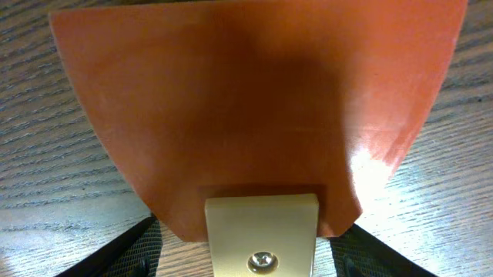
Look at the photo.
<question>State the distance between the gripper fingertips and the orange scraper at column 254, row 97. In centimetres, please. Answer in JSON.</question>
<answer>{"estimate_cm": 5.2}</answer>
